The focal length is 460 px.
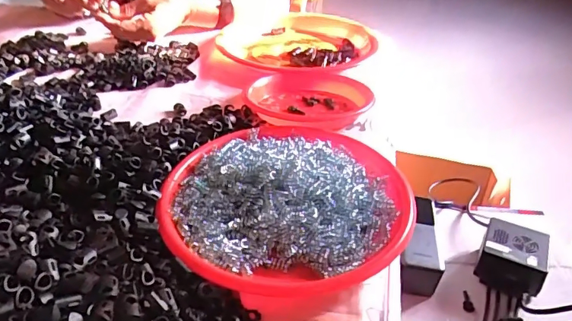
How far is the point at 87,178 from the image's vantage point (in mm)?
440

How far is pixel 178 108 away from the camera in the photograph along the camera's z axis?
1.951 ft

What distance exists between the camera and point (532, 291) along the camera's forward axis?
0.536m

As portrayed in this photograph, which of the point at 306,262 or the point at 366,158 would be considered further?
the point at 366,158

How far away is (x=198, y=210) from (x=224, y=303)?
0.316 ft

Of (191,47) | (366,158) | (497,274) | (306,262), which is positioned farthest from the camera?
(191,47)

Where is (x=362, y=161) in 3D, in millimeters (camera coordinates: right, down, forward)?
(80, 1, 477)

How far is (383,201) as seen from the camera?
0.424 m

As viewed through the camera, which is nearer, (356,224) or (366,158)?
(356,224)

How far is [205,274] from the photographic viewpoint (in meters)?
0.348

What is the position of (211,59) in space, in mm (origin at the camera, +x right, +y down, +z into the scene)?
(-115, -156, 707)

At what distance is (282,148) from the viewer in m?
0.475

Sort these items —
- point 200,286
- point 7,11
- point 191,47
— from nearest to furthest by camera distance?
point 200,286 → point 191,47 → point 7,11

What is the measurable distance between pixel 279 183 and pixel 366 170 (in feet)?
0.326

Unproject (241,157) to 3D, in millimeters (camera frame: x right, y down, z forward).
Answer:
(-44, -3, 453)

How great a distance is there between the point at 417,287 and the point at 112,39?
64.4cm

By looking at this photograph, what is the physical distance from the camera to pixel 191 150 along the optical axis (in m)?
0.491

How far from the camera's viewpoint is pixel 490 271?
1.792 feet

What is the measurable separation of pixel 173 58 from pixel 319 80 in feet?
0.776

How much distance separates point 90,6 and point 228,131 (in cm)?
37.1

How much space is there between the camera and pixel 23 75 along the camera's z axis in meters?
0.666

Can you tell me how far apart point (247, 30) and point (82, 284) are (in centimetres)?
60.4

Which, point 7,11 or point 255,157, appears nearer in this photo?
point 255,157
